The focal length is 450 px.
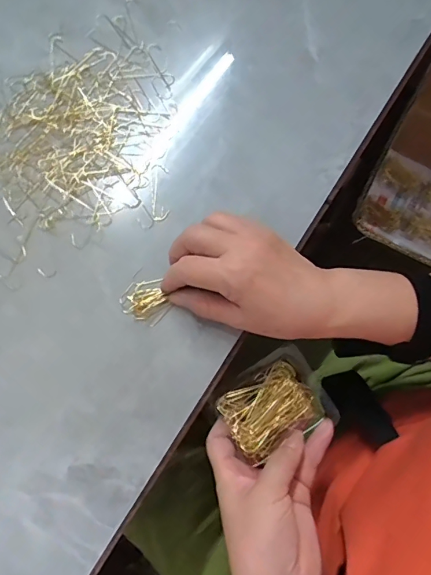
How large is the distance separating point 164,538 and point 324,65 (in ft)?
1.67

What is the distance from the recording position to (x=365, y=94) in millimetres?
430

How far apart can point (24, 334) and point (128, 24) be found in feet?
1.07

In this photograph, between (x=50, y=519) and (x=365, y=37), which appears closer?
(x=50, y=519)

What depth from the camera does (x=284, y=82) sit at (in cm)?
42.3

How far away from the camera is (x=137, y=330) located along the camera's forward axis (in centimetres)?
35.9

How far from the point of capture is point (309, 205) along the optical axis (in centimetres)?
39.7

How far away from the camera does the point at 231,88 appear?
0.42m

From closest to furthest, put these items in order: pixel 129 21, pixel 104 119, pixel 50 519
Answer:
pixel 50 519 → pixel 104 119 → pixel 129 21

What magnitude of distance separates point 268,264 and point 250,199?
0.10 meters

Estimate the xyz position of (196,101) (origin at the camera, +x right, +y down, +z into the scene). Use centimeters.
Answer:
(-1.8, -17.6, 42.1)

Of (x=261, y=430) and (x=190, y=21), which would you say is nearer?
(x=261, y=430)

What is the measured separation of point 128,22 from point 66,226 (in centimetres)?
23.2

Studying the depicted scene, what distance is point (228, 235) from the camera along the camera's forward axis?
0.33 metres

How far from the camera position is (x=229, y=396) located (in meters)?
0.36

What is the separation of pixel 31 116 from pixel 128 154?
9.8 cm

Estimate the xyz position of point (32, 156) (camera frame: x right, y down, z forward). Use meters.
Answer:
(-0.165, -0.118, 0.402)

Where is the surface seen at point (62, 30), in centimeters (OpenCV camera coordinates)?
(-15.4, -25.8, 44.9)

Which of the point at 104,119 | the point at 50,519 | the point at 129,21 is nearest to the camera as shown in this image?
the point at 50,519

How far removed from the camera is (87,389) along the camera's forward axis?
34.6 cm

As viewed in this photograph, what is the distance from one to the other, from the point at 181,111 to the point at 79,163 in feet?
0.35

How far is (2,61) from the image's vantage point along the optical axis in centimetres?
43.5
